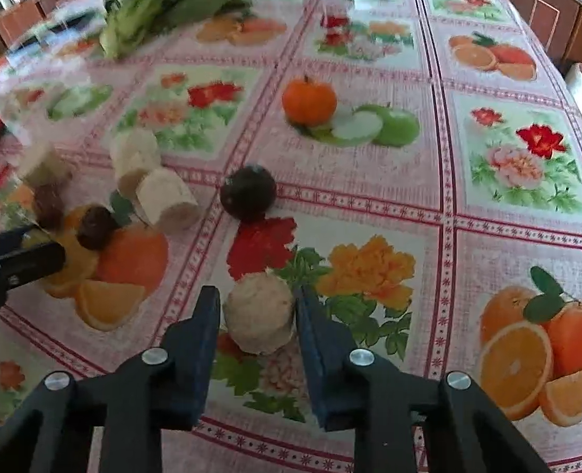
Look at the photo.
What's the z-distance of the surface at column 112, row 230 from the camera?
That's 165 millimeters.
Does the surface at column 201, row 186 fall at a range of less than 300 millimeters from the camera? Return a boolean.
True
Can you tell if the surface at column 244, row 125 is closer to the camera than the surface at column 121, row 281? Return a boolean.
False
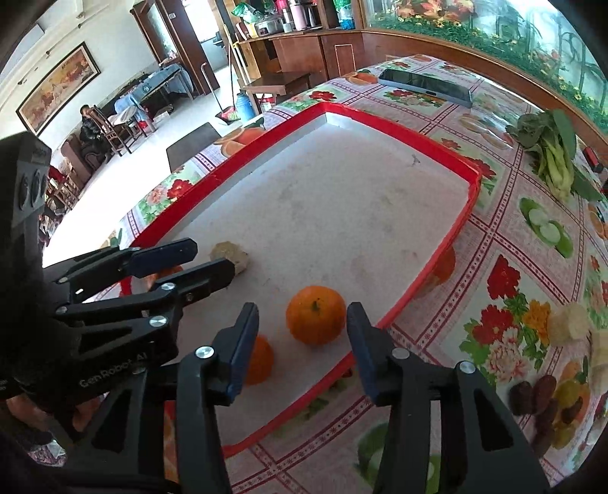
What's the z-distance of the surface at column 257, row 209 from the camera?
That's 208 millimeters.
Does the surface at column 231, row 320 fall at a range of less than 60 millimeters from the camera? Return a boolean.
False
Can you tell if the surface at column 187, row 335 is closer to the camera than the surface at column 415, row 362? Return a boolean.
False
